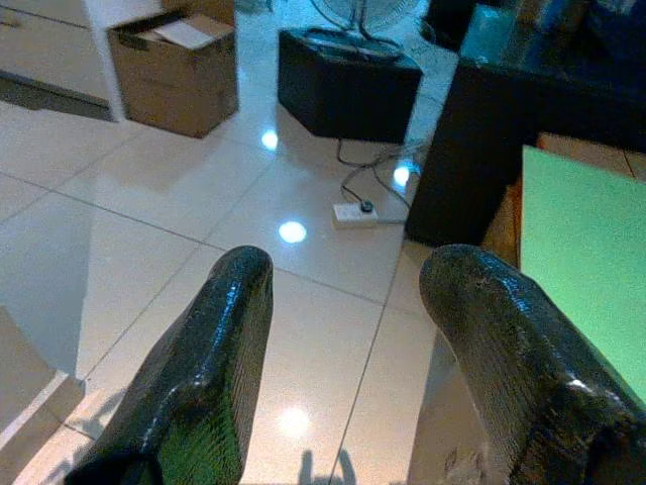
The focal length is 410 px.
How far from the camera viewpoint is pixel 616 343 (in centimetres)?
34.1

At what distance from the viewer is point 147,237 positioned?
1099 mm

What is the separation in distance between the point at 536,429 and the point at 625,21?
1.147 meters

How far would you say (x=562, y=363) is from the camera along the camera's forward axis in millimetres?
60

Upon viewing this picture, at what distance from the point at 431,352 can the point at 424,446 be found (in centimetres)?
22.2

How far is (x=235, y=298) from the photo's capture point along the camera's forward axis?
0.242 ft

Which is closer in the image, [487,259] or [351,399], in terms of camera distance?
[487,259]

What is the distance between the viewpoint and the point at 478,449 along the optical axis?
1.605ft

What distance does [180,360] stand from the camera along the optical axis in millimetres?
60

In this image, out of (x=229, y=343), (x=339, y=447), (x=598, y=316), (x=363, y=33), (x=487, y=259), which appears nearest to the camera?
(x=229, y=343)

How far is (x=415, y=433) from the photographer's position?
2.665ft

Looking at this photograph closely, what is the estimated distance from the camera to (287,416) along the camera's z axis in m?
0.812

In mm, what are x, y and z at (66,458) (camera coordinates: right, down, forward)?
(-458, 392, 732)

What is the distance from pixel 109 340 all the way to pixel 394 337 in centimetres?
63.2

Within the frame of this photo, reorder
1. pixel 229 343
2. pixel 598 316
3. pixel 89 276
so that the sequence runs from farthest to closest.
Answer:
pixel 89 276 → pixel 598 316 → pixel 229 343

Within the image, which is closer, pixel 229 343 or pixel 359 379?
pixel 229 343

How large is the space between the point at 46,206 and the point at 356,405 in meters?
0.991

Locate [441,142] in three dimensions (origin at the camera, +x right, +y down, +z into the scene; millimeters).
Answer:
(276, -221, 949)

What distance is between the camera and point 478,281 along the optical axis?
0.264 ft

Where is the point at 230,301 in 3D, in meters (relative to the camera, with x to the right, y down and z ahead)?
(-0.016, 0.011, 0.072)

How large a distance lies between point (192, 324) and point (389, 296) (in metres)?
0.995

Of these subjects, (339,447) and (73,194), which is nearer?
(339,447)

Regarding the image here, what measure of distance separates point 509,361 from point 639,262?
465mm
